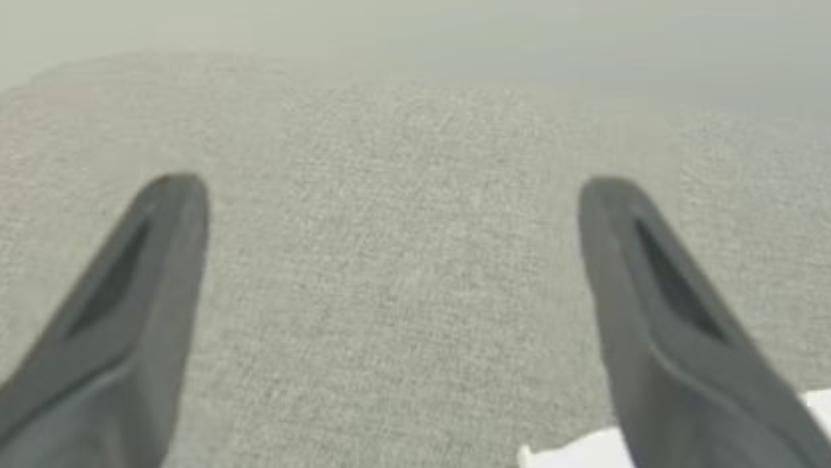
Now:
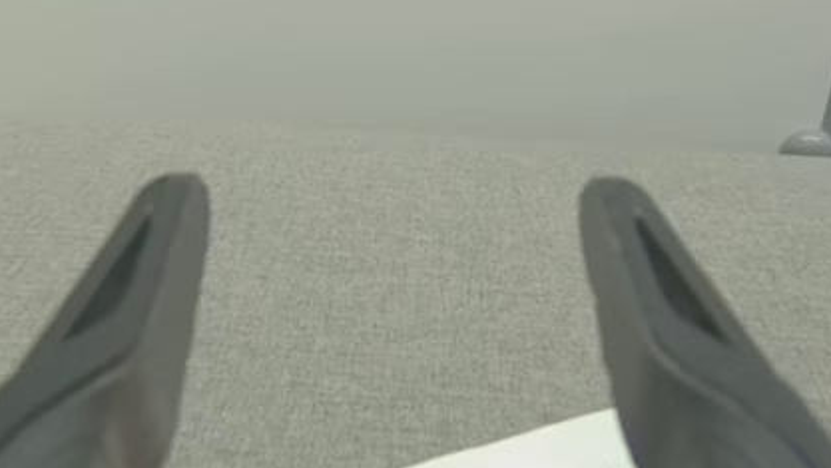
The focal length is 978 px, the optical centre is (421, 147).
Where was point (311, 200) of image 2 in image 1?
[576, 154]
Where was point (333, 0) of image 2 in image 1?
out of view
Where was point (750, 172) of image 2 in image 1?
out of view
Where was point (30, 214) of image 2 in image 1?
[309, 145]
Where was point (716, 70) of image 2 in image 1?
out of view
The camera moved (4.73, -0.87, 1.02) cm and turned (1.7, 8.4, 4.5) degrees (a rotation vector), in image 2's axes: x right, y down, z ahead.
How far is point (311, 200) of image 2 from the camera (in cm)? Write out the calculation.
In image 1: (576, 154)
Lens distortion: small
Corrected for the turn = (576, 154) rotated by (-1.7, -8.4, -4.5) degrees = (433, 176)
Disparity in x = 433 − 311 = 122 px
Pixels from centre = 433 − 421 = 12 px
Depth = (focal length × move right − pixels from centre × move ahead) ÷ disparity = (978 × 4.73 − 12 × 1.02) ÷ 122 = (4625.94 − 12.24) ÷ 122 = 4613.7 ÷ 122 = 37.8 cm
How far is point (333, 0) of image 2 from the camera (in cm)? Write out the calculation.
In image 1: out of view, so can't triangulate
Depth by eye ≈ 71.3 cm
